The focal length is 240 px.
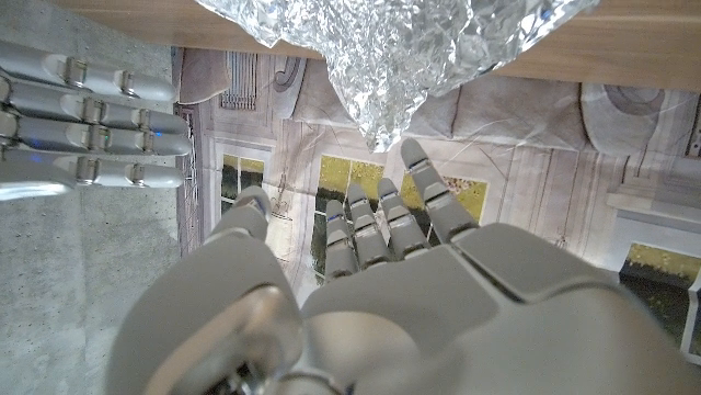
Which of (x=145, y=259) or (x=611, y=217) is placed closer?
(x=611, y=217)

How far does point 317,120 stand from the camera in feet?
1.869

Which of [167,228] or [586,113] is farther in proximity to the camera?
[167,228]

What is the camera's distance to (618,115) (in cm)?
35.8

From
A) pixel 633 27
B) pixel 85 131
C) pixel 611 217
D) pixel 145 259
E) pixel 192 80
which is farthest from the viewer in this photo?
pixel 145 259

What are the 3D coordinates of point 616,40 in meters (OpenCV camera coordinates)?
(0.290, -0.161, 0.262)

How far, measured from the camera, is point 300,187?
0.597m

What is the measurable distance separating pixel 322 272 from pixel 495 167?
15.75 inches

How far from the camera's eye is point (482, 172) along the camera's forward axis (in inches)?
16.39

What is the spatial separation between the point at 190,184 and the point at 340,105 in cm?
56.5

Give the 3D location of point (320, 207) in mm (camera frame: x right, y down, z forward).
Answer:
(-59, 9, 577)

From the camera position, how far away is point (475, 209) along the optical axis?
0.418m

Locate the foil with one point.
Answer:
[383,45]

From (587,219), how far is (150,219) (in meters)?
1.164

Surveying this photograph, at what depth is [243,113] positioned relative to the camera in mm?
666

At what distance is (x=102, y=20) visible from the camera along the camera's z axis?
59.8 cm

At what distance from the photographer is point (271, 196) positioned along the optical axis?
0.657m

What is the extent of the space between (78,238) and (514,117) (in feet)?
3.730
